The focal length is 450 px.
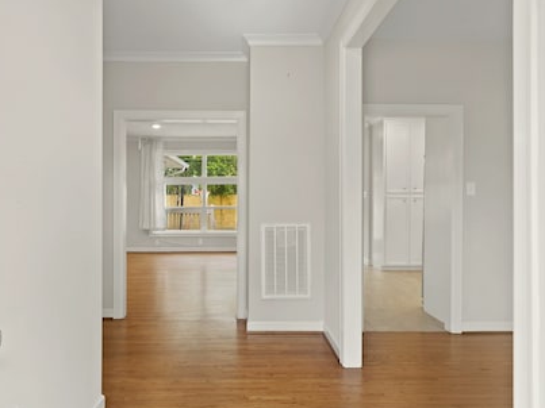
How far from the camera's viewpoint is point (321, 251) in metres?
3.94

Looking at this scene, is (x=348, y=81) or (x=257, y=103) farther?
(x=257, y=103)

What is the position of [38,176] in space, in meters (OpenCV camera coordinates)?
(-0.85, -0.10, 1.58)

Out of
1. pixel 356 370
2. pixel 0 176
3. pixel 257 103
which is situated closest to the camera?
pixel 0 176

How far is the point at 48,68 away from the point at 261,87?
93.5 inches

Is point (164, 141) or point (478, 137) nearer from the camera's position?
point (478, 137)

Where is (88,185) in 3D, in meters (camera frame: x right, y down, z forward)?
(-0.91, -0.09, 2.16)

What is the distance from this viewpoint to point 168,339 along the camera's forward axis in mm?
3638

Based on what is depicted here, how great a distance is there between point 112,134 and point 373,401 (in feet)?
10.6

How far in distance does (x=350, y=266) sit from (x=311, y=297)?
856 millimetres

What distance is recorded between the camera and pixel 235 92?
4.31m

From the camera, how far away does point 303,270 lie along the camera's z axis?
394 centimetres

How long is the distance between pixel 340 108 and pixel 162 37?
166 centimetres

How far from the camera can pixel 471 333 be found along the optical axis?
400 cm

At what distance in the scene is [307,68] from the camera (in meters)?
3.89

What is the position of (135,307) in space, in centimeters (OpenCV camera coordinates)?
(-145, 109, 470)

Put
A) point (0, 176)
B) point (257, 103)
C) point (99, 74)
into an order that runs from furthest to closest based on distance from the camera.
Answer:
1. point (257, 103)
2. point (99, 74)
3. point (0, 176)

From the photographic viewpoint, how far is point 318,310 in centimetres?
397

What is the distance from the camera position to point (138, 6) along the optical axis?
10.3ft

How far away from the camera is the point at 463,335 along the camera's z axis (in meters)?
3.93

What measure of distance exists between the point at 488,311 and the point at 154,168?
6917 mm

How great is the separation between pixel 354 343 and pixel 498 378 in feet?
2.94

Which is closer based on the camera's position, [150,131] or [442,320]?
[442,320]
